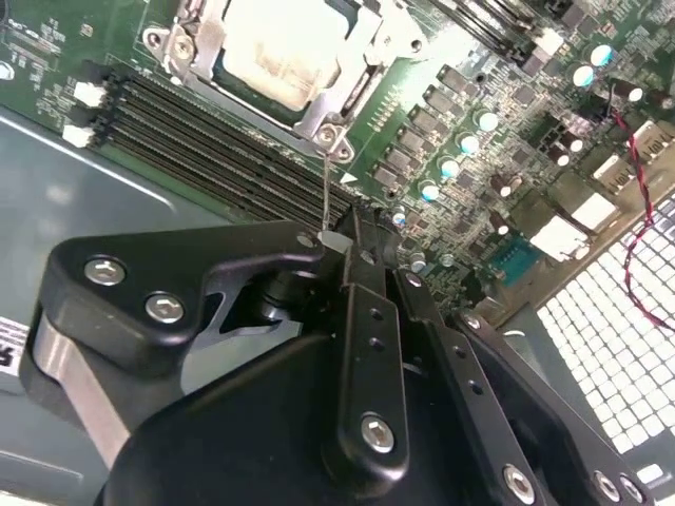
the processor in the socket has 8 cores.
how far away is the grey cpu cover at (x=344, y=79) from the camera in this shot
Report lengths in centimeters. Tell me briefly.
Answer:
About 17.6 centimeters from the camera.
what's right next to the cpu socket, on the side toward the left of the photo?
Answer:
a row of long black memory slots is next to the cpu socket.
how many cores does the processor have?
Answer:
it has 8 cores.
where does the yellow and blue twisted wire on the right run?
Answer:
the twisted wire on the right is actually red and black, and it hangs down over the white grid-like area.
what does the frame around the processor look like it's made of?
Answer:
it looks like it's made of metal.
